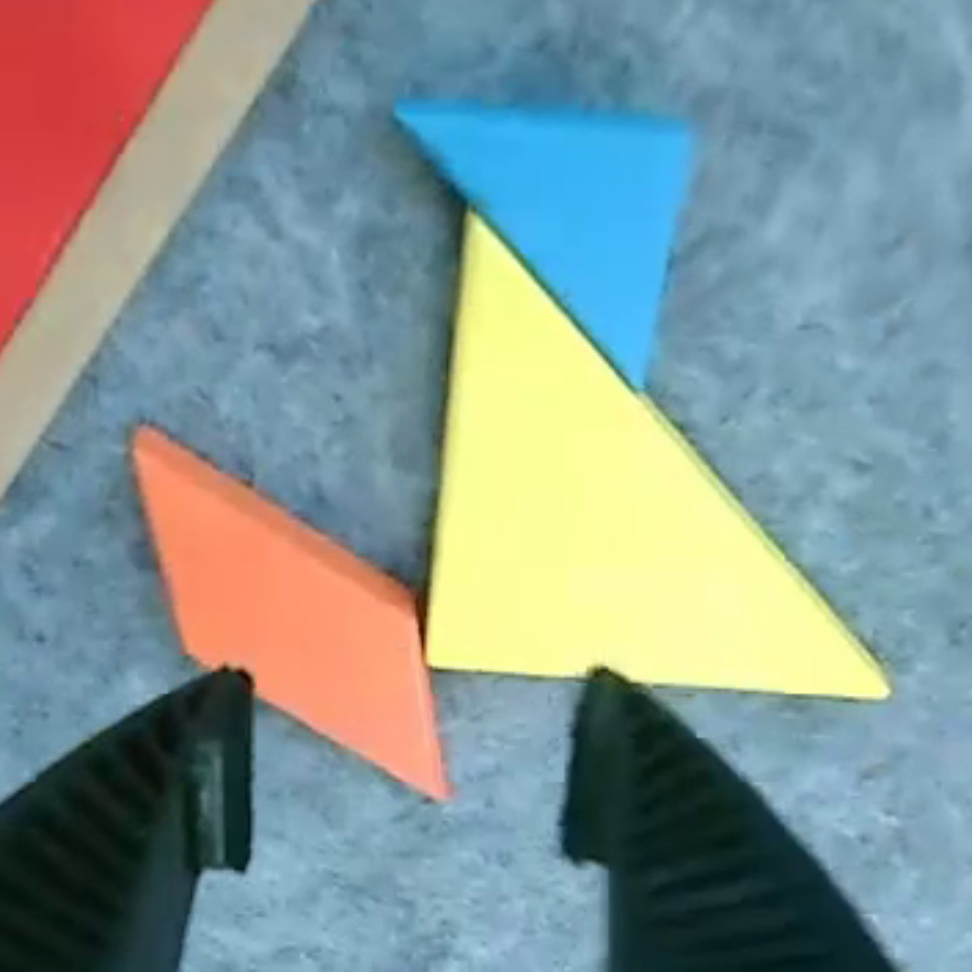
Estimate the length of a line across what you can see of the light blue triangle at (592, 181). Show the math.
Real size ≈ 2.2 cm
Opposite edges: (514, 251), (662, 119)
Size in the image = sqrt((662 - 514)^2 + (251 - 119)^2) = 198 px
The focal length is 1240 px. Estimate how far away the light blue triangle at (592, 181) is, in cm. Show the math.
Distance = focal length * real size / size in the image = 1240 * 2.2 / 198 = 13.8 cm
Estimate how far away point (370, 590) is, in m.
0.175
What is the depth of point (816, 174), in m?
0.152
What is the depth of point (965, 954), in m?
0.213
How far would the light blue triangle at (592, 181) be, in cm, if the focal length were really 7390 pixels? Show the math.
Distance = focal length * real size / size in the image = 7390 * 2.2 / 198 = 82.1 cm
